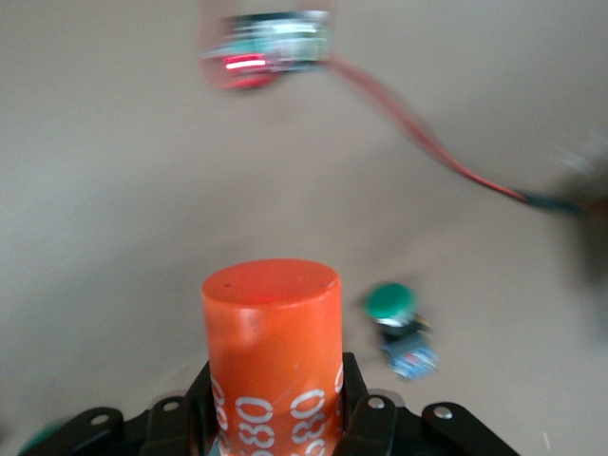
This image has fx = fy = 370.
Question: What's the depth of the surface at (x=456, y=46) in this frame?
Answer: 255 mm

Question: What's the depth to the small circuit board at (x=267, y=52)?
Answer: 232 mm

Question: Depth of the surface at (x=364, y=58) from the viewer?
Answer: 250 mm

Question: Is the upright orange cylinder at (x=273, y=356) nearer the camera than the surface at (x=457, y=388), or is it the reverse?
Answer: the upright orange cylinder at (x=273, y=356)

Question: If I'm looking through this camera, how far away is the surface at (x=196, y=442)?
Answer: 114 mm

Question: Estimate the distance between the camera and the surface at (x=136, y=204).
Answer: 262 mm

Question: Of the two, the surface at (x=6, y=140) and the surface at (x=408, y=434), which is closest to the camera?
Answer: the surface at (x=408, y=434)

